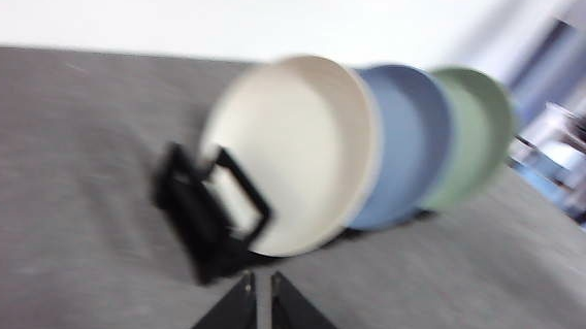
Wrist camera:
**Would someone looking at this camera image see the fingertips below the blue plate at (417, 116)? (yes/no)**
yes

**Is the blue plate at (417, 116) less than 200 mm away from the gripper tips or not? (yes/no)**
no

